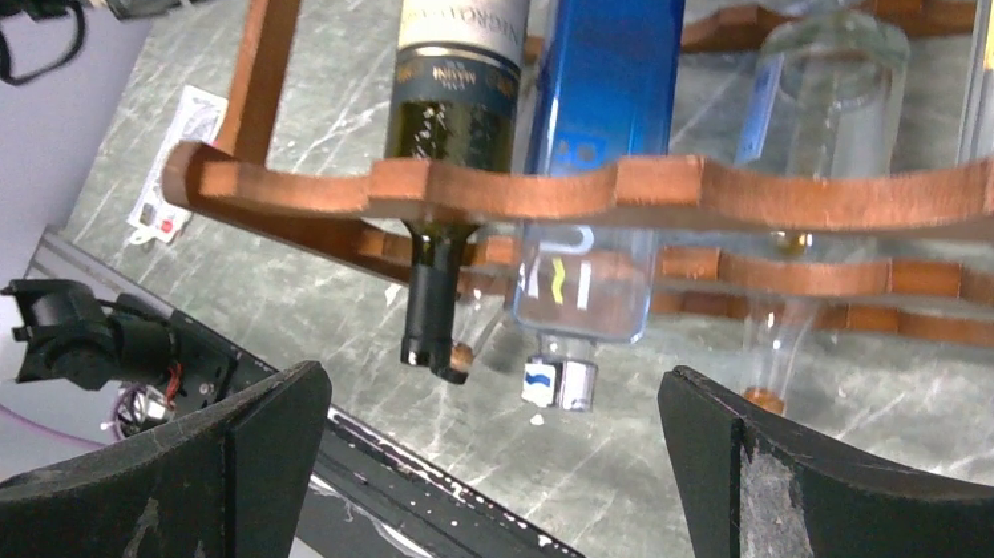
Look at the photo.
If the camera wanted to lean toward the rack seen at (984, 201), which way would it lean, right or left?
Right
From the camera's view, which way should the gripper move to reach the bottle seen at (609, 64): right or left?
Right
To tow the rack seen at (984, 201) further from the centre of the photo, which side of it should the rope be tied to, left or right?
Right
With the camera's rightward direction counted as positive, is the sideways correction the gripper needs to line up with the bottle seen at (609, 64) negative or positive?
Positive
